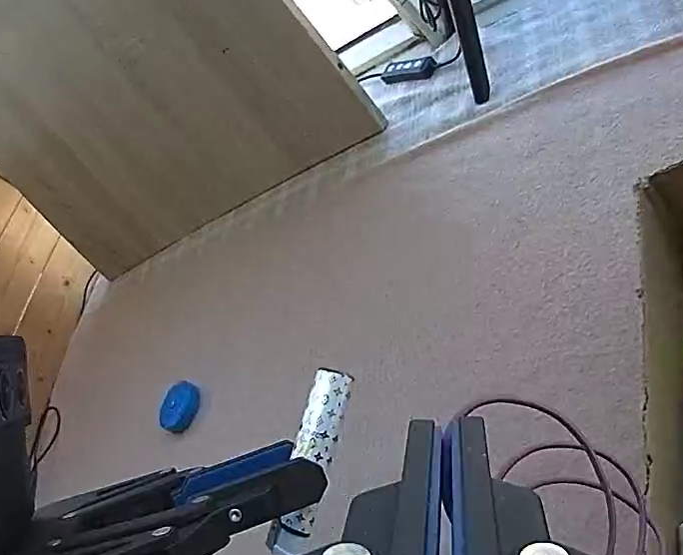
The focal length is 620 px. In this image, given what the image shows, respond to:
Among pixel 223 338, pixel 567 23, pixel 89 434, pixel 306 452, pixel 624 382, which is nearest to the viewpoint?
pixel 306 452

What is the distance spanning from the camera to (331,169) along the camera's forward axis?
607 mm

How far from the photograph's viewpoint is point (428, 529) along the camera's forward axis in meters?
0.088

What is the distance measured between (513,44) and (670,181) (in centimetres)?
30.7

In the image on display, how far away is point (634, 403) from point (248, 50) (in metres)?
0.459

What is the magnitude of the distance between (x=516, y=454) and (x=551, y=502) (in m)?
0.035

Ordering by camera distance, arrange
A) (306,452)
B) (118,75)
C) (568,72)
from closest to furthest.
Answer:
(306,452) → (568,72) → (118,75)

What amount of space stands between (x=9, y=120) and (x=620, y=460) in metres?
0.806

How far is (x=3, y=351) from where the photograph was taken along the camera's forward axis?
0.209m

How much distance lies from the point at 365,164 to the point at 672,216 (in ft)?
1.104

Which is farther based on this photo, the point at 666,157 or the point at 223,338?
the point at 223,338

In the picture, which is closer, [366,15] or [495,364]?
[495,364]

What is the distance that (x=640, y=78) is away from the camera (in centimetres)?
37.4

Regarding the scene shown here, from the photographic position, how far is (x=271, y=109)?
597mm

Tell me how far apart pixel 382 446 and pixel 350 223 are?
0.217m

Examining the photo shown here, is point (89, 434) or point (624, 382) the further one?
point (89, 434)

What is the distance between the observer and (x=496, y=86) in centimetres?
49.0

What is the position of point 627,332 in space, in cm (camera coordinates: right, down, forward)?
(14.5, 2.9, 29.1)

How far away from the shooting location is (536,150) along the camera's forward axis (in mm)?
411

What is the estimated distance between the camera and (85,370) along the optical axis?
0.810 m

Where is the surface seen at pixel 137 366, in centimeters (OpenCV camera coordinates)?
(-24.1, 10.2, 68.9)

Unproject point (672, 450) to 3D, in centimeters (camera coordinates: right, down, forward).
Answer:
(12.4, 6.7, 20.5)

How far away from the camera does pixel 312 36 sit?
0.524m
